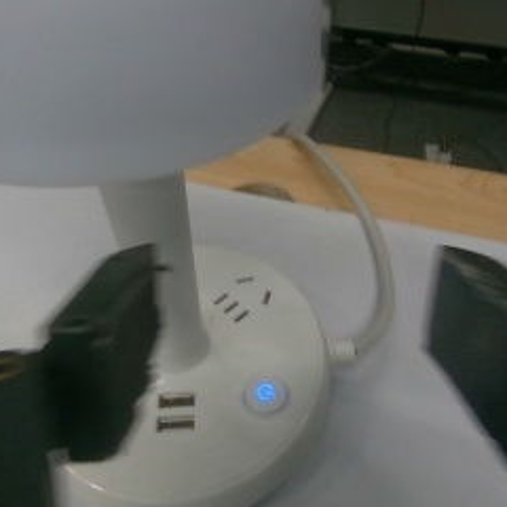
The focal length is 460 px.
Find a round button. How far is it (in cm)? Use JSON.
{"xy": [267, 391], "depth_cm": 16.7}
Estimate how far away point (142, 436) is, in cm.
15.8
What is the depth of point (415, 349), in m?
0.216
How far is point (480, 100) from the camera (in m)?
1.659
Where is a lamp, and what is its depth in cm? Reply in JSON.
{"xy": [70, 91], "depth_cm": 6.5}
